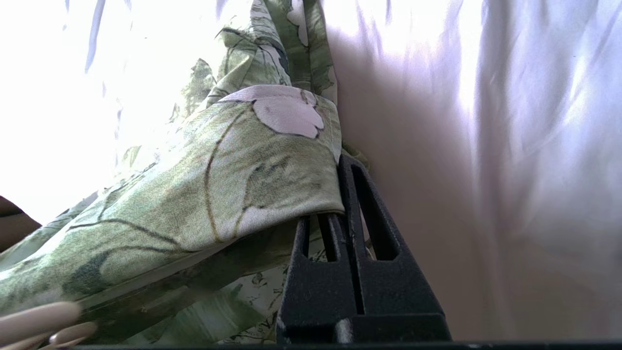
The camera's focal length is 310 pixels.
ok so the surface at 440,78 and the surface at 70,43, which one is further away from the camera in this shot
=> The surface at 70,43
Where along the depth axis is the surface at 419,41, counting from the camera?
=> 19.6 cm
How far does the surface at 482,102 lie from the point of view of this shot?
=> 18.2 cm
Could you work out the distance between the surface at 419,41 and the surface at 527,47?
=> 6.0 cm
Distance of the surface at 527,47 from the lens?
=> 17.5 cm
Give the depth of the surface at 406,121 relative to the camera.
=> 20.3 cm
Next, the distance between the surface at 482,102 and the surface at 70,43.
=> 46.9 cm
